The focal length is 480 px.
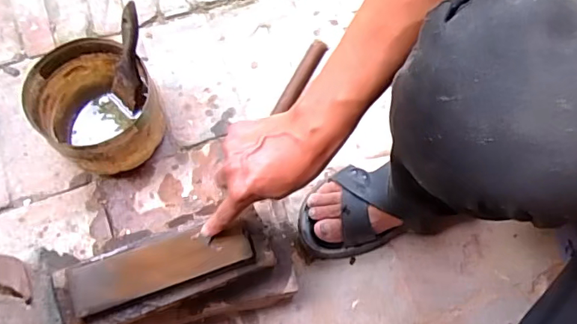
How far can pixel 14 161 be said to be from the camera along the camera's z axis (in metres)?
0.698

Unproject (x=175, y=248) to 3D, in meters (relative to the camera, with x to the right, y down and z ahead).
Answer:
(-0.127, 0.097, 0.542)

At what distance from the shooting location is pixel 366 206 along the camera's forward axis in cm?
63.3

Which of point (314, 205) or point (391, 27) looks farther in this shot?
point (314, 205)

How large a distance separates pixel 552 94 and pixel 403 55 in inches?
8.40

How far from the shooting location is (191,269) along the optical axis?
53.4 centimetres

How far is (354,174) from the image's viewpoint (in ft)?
2.133

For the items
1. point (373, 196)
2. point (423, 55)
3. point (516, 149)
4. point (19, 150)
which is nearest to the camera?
point (516, 149)

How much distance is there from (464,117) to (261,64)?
584 mm

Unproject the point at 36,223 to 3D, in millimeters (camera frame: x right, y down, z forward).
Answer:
(-348, 85, 667)

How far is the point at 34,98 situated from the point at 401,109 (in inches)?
21.24

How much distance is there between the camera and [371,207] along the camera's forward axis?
63.2cm

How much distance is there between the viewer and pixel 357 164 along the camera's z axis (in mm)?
690

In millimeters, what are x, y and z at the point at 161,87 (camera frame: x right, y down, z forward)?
(-195, -114, 742)

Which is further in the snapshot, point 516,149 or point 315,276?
point 315,276

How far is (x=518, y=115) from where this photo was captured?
0.657 feet

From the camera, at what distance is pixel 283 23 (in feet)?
2.605

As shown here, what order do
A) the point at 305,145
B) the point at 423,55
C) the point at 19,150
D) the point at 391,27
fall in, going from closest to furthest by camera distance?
1. the point at 423,55
2. the point at 391,27
3. the point at 305,145
4. the point at 19,150

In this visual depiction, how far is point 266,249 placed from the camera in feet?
1.860

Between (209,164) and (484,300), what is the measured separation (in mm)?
429

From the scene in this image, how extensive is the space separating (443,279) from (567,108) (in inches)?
20.43

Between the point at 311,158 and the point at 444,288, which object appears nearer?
the point at 311,158

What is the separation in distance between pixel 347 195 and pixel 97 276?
0.320 metres
